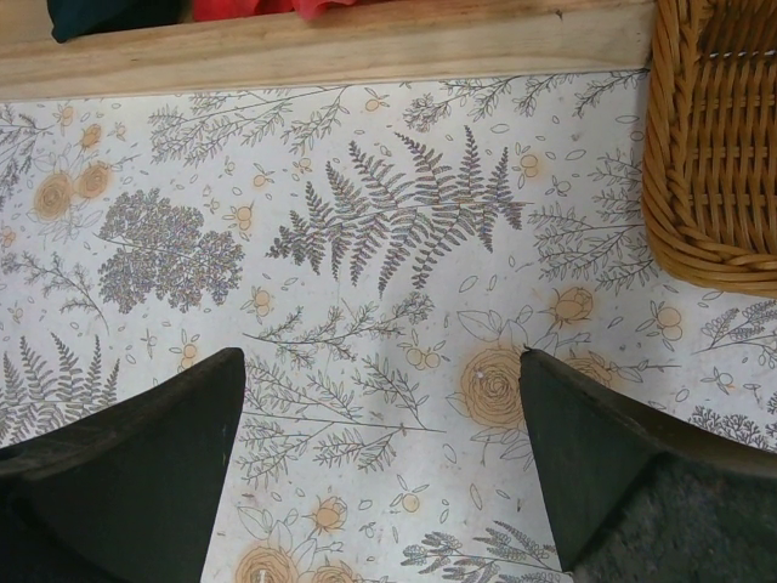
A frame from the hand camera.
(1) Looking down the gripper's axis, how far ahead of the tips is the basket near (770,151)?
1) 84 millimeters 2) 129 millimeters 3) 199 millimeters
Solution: 2
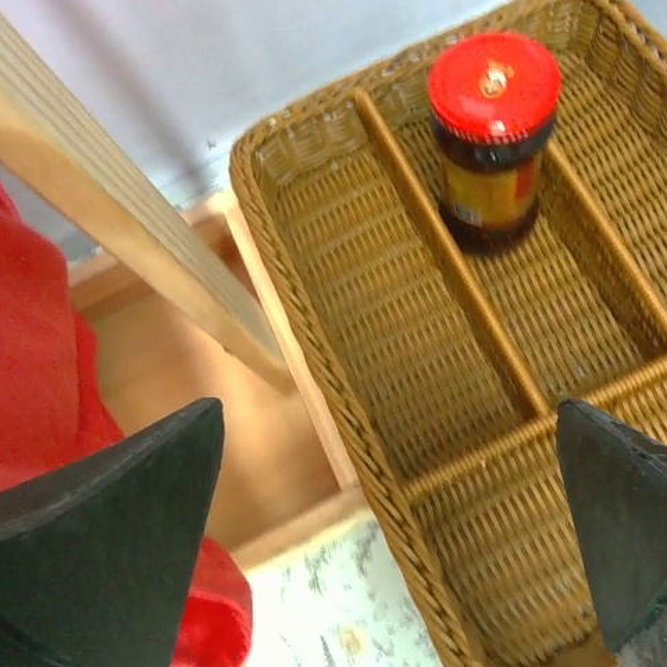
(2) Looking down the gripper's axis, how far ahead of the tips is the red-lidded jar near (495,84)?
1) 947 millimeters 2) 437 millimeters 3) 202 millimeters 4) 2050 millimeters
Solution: 3
